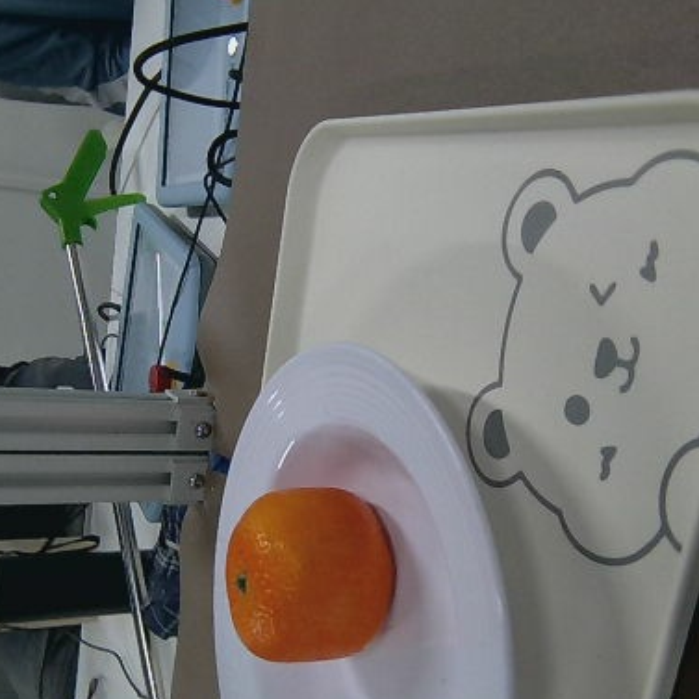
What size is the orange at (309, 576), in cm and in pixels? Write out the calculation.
True span: about 6.7 cm
Edges: (309, 488), (309, 660)
Span in the image = 660 - 488 = 172 px
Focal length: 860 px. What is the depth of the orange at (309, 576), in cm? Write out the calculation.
Distance from the camera = focal length * true span / span in the image = 860 * 6.7 / 172 = 33.5 cm
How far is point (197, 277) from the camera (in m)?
0.805
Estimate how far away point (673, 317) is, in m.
0.227
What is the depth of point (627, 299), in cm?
24.1
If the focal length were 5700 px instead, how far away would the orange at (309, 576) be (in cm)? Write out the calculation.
Distance from the camera = focal length * true span / span in the image = 5700 * 6.7 / 172 = 222.0 cm
